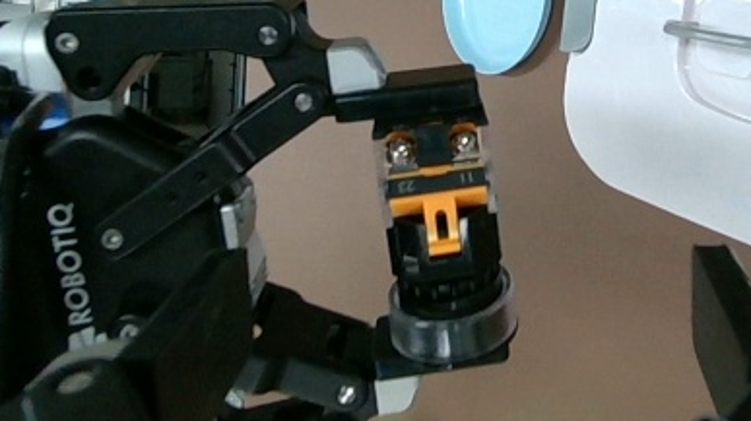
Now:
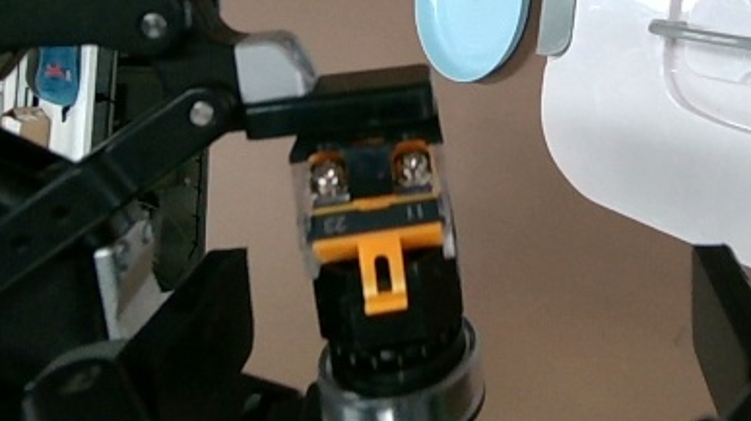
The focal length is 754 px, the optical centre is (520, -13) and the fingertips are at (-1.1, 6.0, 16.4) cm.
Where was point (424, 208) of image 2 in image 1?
[473, 174]
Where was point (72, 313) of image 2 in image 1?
[203, 253]
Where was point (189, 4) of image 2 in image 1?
[292, 18]
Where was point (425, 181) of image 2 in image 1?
[474, 154]
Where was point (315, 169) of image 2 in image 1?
[390, 145]
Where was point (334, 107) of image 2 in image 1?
[403, 97]
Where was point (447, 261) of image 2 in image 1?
[490, 216]
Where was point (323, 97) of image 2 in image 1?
[394, 90]
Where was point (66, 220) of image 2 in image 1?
[205, 182]
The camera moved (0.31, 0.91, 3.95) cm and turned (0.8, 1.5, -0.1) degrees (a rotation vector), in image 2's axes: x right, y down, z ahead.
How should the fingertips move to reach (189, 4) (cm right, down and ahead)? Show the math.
Same point in image 1: (292, 18)
Lens distortion: small
Corrected for the turn = (292, 18) rotated by (-0.8, -1.5, 0.1) degrees = (270, 28)
Parallax in x = 270 - 189 = 81 px
Pixels from centre = 270 - 520 = -250 px
Depth = (focal length × move right - pixels from centre × move ahead) / parallax = (754 × 0.31 - (-250) × 3.95) / 81 = (233.74 - (-987.5)) / 81 = 1221.24 / 81 = 15.1 cm
Right of the camera = (x - centre x) × depth / focal length = (189 - 520) × 15.1 / 754 = -6.6 cm
Down from the camera = (y - centre y) × depth / focal length = (4 - (-13)) × 15.1 / 754 = 0.3 cm
From the fingertips = (right, down, depth) - fingertips = (-6.6, 0.3, 15.1) - (-1.1, 6.0, 16.4) = (-5.5, -5.7, -1.3) cm
Would closing now pinch that exact spot? no
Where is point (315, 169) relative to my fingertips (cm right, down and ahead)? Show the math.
Same point in image 1: (390, 145)
Lens distortion: small
Corrected for the turn = (390, 145) rotated by (-0.8, -1.5, 0.1) degrees = (369, 157)
Parallax in x = 369 - 315 = 54 px
Pixels from centre = 369 - 520 = -151 px
Depth = (focal length × move right - pixels from centre × move ahead) / parallax = (754 × 0.31 - (-151) × 3.95) / 54 = (233.74 - (-596.45)) / 54 = 830.19 / 54 = 15.4 cm
Right of the camera = (x - centre x) × depth / focal length = (315 - 520) × 15.4 / 754 = -4.2 cm
Down from the camera = (y - centre y) × depth / focal length = (169 - (-13)) × 15.4 / 754 = 3.7 cm
From the fingertips = (right, down, depth) - fingertips = (-4.2, 3.7, 15.4) - (-1.1, 6.0, 16.4) = (-3.1, -2.3, -1.0) cm
Would closing now pinch that exact spot? no
